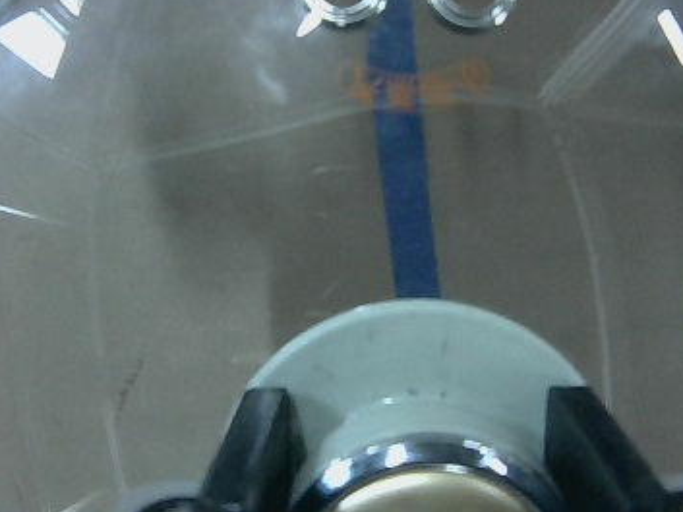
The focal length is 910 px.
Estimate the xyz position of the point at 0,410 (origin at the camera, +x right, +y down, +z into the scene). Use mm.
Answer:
(-77, 35, 208)

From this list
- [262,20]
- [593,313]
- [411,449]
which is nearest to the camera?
[411,449]

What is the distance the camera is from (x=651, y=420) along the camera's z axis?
0.21 meters

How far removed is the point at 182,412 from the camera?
0.21 meters

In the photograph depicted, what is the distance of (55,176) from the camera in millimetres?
192

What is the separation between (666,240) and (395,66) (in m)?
0.07

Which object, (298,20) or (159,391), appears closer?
(298,20)

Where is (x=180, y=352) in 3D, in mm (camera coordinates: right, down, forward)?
(-36, 22, 207)

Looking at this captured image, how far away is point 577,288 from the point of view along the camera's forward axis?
203mm

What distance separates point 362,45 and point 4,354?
0.10m

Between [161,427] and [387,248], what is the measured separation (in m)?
0.07

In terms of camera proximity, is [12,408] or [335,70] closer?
[335,70]

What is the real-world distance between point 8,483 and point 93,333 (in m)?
0.04

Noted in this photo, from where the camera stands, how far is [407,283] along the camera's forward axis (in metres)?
0.20

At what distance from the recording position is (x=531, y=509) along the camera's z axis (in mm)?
130

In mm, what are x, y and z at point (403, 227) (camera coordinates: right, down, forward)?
(14, -6, 199)

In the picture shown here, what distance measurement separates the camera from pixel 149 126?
0.19 meters

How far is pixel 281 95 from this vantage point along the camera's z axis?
190mm

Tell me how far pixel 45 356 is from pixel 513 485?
118mm

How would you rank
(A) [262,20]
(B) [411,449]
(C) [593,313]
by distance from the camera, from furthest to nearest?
(C) [593,313], (A) [262,20], (B) [411,449]

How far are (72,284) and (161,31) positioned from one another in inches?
2.33

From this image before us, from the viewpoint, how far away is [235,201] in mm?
197
